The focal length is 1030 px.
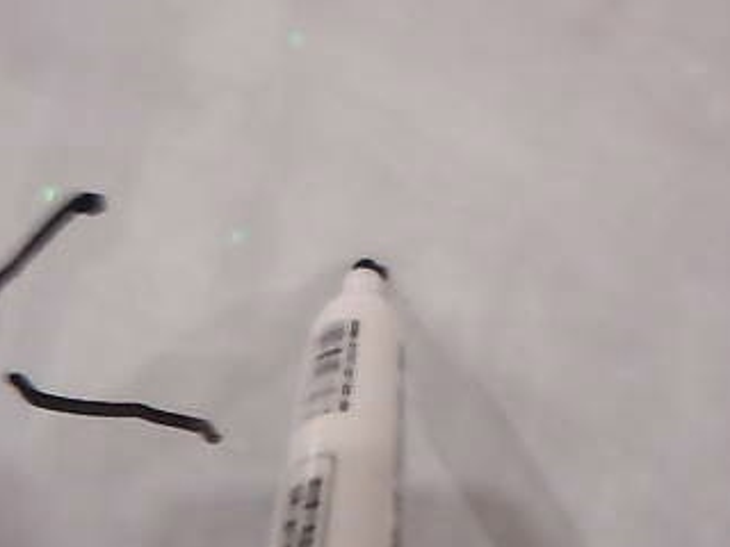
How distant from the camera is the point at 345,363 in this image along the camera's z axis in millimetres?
139

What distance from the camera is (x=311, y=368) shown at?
0.466 feet

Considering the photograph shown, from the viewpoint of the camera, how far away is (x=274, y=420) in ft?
0.628

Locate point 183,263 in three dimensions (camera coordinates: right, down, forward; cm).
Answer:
(-3.3, -0.2, 19.1)

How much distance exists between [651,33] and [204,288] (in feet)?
0.293

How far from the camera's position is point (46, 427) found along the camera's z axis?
7.96 inches

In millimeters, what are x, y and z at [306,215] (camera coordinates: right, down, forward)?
(-10, -10, 184)

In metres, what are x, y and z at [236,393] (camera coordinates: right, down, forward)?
(-0.024, 0.022, 0.192)

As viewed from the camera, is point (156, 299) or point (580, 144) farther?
point (156, 299)

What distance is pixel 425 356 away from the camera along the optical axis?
0.183 meters

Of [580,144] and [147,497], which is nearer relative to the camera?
[580,144]

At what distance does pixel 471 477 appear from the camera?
0.604 feet

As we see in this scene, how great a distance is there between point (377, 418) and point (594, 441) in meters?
0.065

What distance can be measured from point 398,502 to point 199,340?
8.2cm

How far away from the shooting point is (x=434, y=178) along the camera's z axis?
7.00 inches

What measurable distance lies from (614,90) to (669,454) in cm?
6.3

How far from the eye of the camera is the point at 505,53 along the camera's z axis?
17.2 centimetres

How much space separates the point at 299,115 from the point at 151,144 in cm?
2.8

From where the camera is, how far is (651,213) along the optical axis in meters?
0.170

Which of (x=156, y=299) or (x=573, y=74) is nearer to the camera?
(x=573, y=74)
